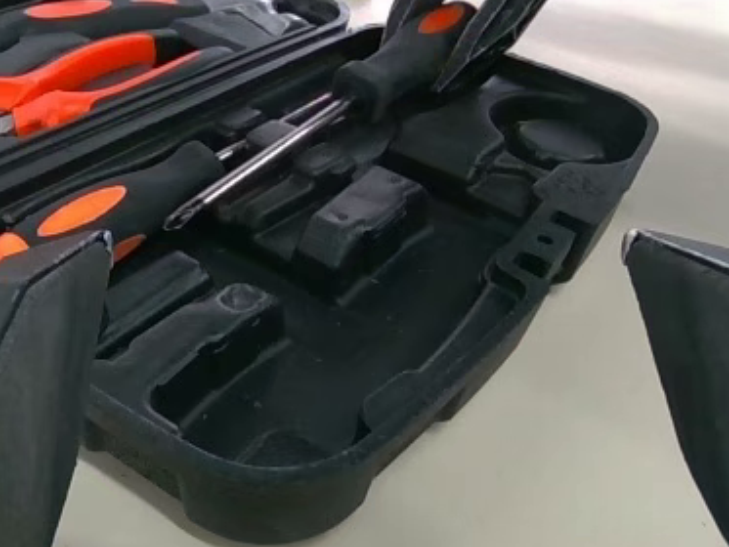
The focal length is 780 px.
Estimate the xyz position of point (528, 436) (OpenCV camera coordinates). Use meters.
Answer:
(0.041, 0.041, 0.201)

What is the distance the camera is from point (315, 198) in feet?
0.801

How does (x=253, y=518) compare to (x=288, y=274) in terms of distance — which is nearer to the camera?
(x=253, y=518)

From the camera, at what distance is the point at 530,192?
26.7cm

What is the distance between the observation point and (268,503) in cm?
15.2

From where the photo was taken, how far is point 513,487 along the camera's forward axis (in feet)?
0.617

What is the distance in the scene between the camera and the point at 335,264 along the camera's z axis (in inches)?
8.56

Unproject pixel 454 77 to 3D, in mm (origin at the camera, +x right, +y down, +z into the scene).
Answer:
(34, -76, 295)

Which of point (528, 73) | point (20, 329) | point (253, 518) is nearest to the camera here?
point (20, 329)

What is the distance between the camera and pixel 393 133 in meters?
0.276

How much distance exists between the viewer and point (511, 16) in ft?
0.964

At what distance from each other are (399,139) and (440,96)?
35 mm

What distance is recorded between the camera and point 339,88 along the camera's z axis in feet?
0.916

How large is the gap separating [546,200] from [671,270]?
0.510ft

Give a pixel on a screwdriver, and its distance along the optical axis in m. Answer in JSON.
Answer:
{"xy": [372, 81], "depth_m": 0.272}

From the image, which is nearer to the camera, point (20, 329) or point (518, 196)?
point (20, 329)

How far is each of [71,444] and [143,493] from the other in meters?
0.094

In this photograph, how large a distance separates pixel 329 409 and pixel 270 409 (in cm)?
1.4
